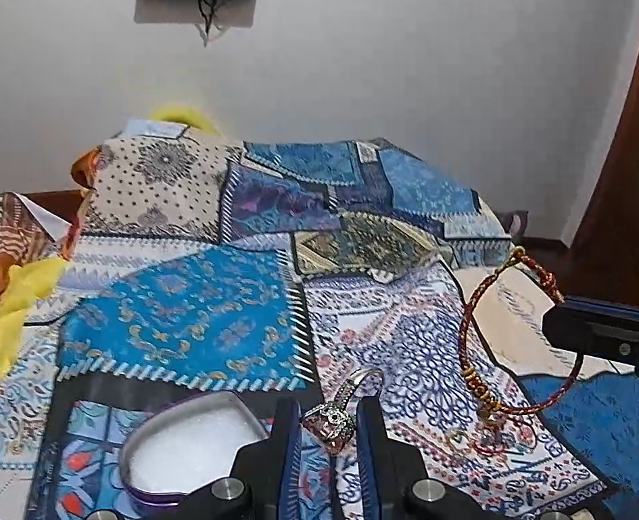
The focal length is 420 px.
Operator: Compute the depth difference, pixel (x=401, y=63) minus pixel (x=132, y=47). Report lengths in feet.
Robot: 0.9
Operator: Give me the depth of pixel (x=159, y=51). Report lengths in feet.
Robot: 4.1
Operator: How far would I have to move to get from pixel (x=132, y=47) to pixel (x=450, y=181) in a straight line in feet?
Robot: 3.8
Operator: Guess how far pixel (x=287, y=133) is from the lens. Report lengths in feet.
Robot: 5.1
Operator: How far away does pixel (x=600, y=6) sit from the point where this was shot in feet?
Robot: 4.7
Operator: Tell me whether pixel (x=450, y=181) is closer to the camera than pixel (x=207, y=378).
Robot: Nope
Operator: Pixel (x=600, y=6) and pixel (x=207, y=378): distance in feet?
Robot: 7.6
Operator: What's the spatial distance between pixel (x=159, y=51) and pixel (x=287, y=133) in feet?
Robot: 1.9
